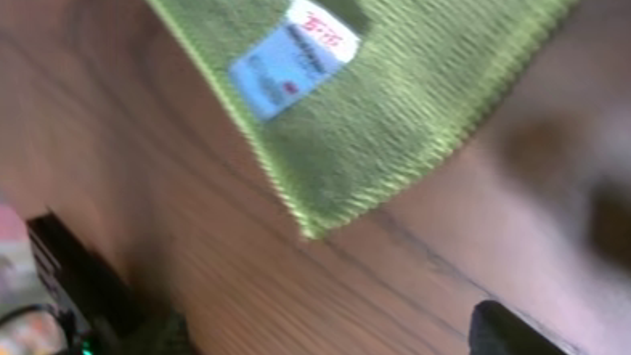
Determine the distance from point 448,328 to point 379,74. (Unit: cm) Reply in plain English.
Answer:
The distance separating point 448,328 and point 379,74 is roughly 6.8 centimeters.
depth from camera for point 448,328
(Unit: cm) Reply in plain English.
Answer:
The range from the camera to point 448,328 is 13.8 centimeters.
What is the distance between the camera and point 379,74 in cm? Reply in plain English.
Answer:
In this image, the depth of point 379,74 is roughly 12.8 centimeters.
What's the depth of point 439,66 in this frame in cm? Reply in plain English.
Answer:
Along the camera's viewing axis, point 439,66 is 11.5 centimeters out.
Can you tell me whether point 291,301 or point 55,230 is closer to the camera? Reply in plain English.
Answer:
When point 291,301 and point 55,230 are compared by distance to the camera, the closer is point 291,301.
